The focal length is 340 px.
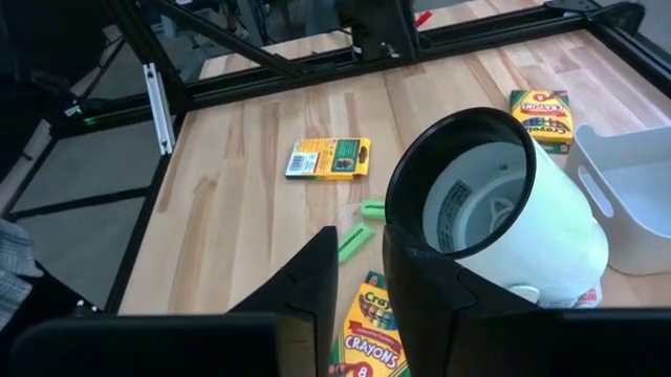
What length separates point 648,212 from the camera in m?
0.348

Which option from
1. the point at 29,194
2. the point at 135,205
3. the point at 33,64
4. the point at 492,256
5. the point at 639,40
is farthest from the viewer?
the point at 29,194

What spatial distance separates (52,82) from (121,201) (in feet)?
4.408

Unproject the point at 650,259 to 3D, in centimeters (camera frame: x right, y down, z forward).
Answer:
(26.8, 6.3, 28.6)

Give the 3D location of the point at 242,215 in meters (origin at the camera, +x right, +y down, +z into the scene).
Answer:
(-0.121, 0.039, 0.452)

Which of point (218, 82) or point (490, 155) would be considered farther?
point (218, 82)

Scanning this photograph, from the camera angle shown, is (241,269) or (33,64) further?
(33,64)

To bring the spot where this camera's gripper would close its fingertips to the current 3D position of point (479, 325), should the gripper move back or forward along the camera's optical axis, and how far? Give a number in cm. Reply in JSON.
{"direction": "back", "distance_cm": 5.5}

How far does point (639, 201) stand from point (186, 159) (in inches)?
23.42

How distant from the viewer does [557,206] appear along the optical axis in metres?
0.196

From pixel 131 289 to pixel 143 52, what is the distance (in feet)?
1.215

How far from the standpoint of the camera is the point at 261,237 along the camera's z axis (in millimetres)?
424

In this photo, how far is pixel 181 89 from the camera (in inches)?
23.91

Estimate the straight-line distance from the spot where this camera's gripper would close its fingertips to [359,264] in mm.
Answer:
276

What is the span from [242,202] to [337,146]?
0.502 ft

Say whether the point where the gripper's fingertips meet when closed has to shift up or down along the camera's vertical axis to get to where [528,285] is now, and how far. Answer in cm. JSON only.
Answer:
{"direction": "down", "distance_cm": 4.6}

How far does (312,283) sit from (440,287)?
2.5cm

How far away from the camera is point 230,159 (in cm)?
52.7

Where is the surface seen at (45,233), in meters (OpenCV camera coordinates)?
(-1.484, 0.244, 1.736)

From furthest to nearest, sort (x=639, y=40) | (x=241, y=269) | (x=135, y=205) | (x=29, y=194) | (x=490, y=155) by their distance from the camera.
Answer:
(x=29, y=194) > (x=135, y=205) > (x=639, y=40) > (x=241, y=269) > (x=490, y=155)

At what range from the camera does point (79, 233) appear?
1689mm

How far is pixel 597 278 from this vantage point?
252 millimetres

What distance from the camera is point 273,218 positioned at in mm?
440

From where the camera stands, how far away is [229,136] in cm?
56.4

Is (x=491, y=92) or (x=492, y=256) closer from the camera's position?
(x=492, y=256)

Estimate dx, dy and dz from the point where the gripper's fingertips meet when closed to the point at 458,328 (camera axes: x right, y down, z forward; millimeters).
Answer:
(11, 7, -50)

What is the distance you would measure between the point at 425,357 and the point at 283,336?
0.050 meters
